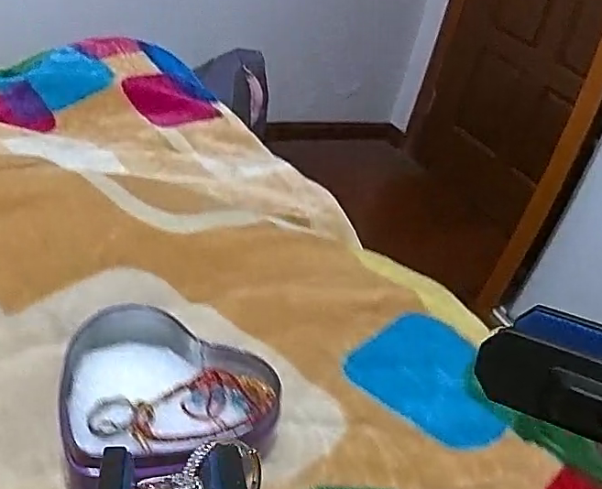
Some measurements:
The spot at [296, 129]: how much farther than the spot at [8, 302]?
1) 3.3 feet
2) 5.9 feet
Answer:
2)
I'd like the distance from the camera to the spot at [585, 49].
1) 3.4 feet
2) 5.3 feet
Answer:
2)
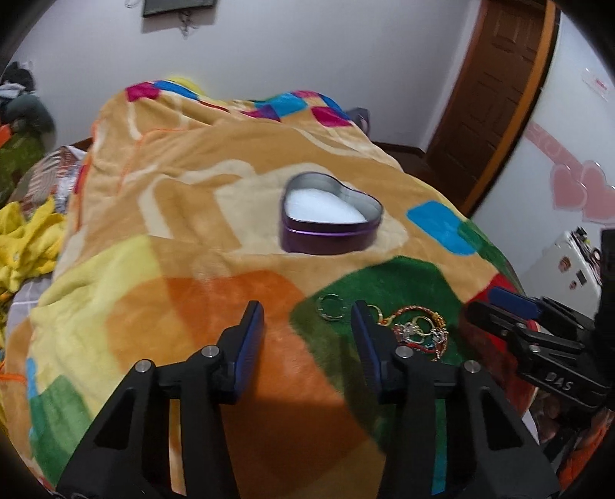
The spot at [243, 56]: how much farther than the spot at [278, 218]?
1) 5.0 feet
2) 2.4 feet
Answer:
2)
I'd like the distance from the camera to the spot at [288, 235].
1) 0.9 feet
2) 0.4 feet
3) 0.6 feet
4) 0.3 feet
Answer:
3)
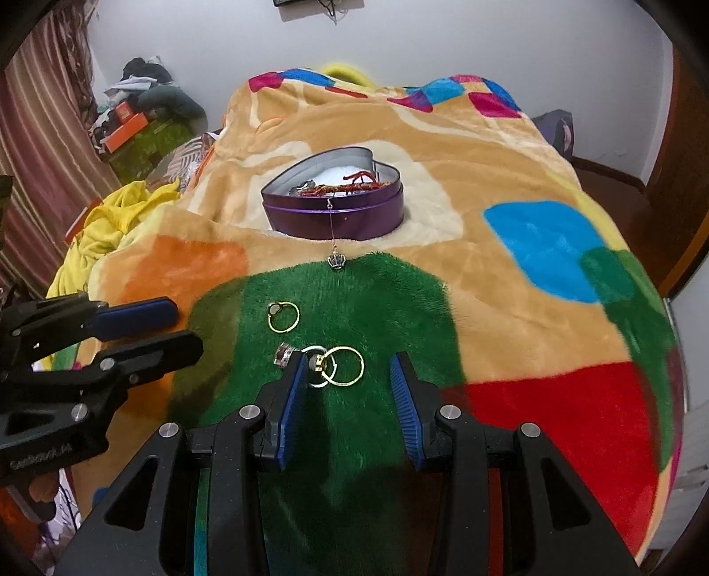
I'd like the distance from the camera to the spot at [279, 113].
1) 2.4 feet
2) 3.7 feet
3) 1.6 feet
4) 5.7 feet
Answer:
3)
